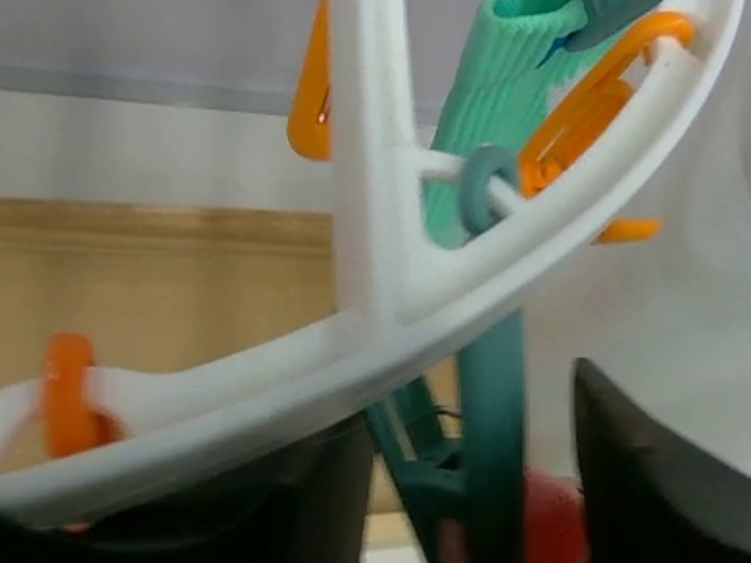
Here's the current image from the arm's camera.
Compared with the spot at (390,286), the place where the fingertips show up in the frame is lower.
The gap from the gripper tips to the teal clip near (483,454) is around 30 mm.
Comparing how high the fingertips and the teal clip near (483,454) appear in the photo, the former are higher.
